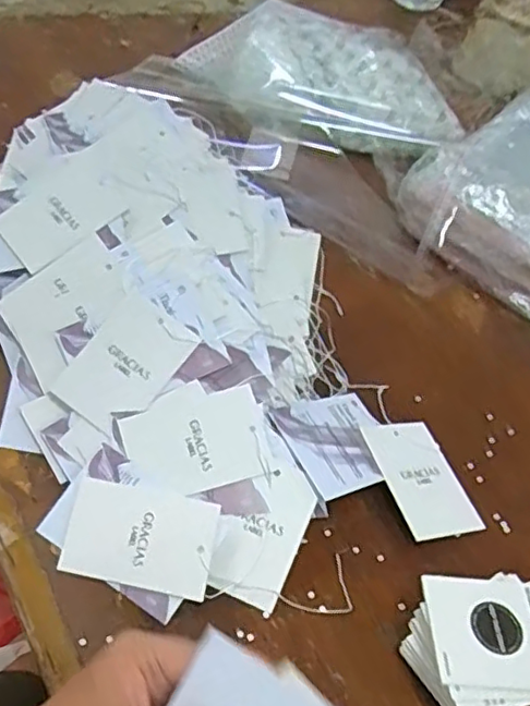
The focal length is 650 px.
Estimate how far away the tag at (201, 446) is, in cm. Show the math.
Edges: (119, 438), (267, 438)
Actual size ≈ 9.5 cm
Size in the image = 267 − 119 = 148 px
Distance from the camera = focal length × actual size ÷ size in the image = 650 × 9.5 ÷ 148 = 41.7 cm
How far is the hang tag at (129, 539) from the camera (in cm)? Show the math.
Edges: (67, 521), (212, 554)
Actual size ≈ 9.2 cm
Size in the image = √((212 − 67)² + (554 − 521)²) = 149 px
Distance from the camera = focal length × actual size ÷ size in the image = 650 × 9.2 ÷ 149 = 40.1 cm
